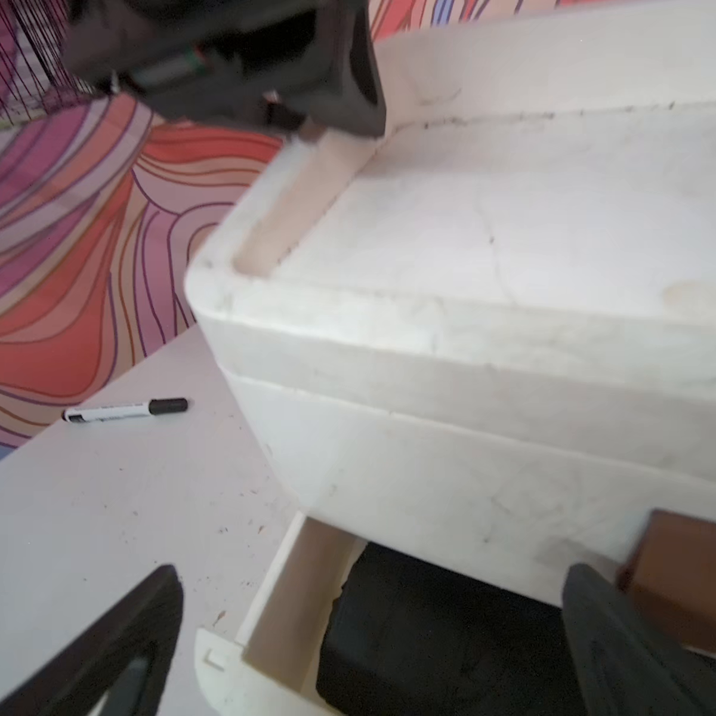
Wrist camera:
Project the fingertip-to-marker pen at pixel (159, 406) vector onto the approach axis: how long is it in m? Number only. 0.308
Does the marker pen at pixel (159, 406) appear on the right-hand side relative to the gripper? No
